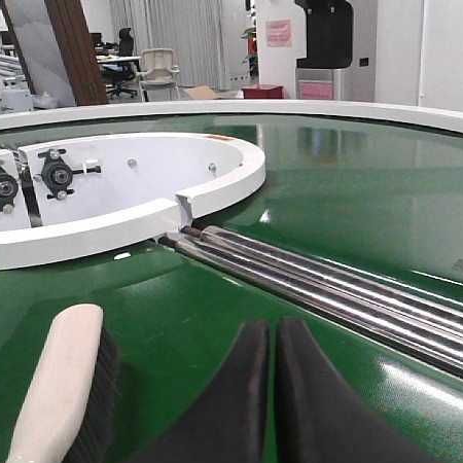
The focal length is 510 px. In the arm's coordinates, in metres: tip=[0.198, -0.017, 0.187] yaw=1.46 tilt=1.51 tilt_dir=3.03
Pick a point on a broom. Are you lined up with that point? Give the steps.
Broom: pixel (56, 395)
Spot straight below the gripper: below the picture
Gap right in the picture ≈ -0.124 m
Gap up in the picture ≈ 0.128 m
Picture right, in the arm's axes = (cos(yaw), sin(yaw)) = (cos(1.46), sin(1.46)) = (0.111, 0.994)
Picture up, in the arm's axes = (-sin(yaw), cos(yaw)) = (-0.994, 0.111)
Move = gap right * picture right + gap up * picture up = -0.124 * (0.111, 0.994) + 0.128 * (-0.994, 0.111) = (-0.141, -0.109) m
New position = tip + move = (0.198, -0.017) + (-0.141, -0.109) = (0.057, -0.126) m
Distance to move = sqrt((-0.141)^2 + (-0.109)^2) = 0.178 m
Lined up (within 0.02 m)? 0.178 >= 0.02, so no
